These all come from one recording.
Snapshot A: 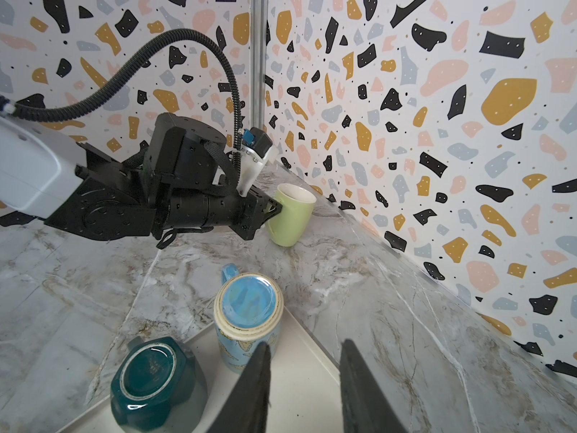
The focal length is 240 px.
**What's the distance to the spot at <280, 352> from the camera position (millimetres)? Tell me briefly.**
The camera is 371 mm from the spot at <280, 352>.

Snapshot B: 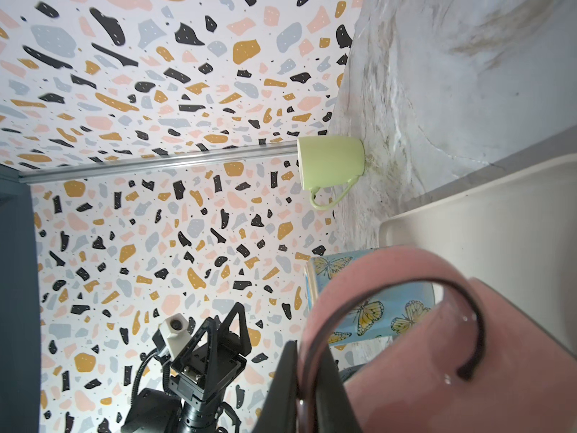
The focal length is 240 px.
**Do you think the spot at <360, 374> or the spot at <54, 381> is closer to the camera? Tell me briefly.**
Closer: the spot at <360, 374>

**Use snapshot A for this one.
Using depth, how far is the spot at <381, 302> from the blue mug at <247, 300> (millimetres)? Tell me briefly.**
Best guess: 274 mm.

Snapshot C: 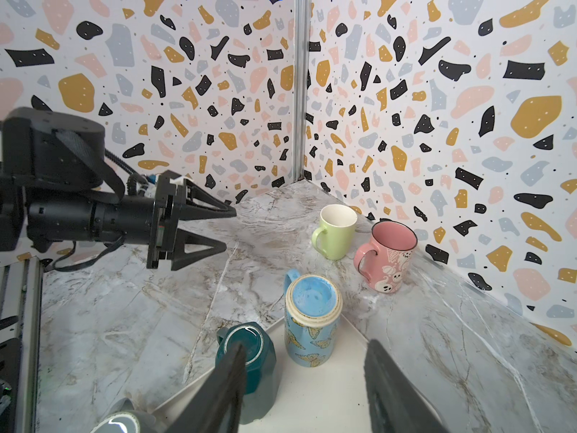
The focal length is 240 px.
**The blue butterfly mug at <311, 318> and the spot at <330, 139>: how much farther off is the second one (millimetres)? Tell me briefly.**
About 431 mm.

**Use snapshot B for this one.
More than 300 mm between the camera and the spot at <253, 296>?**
Yes

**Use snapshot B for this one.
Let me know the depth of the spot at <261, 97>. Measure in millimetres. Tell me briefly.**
The camera is 570 mm from the spot at <261, 97>.

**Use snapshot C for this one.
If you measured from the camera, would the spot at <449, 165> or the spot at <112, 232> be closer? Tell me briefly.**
The spot at <112, 232> is closer.

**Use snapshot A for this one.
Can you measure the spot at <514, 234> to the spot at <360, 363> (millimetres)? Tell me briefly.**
Straight line: 476 mm.

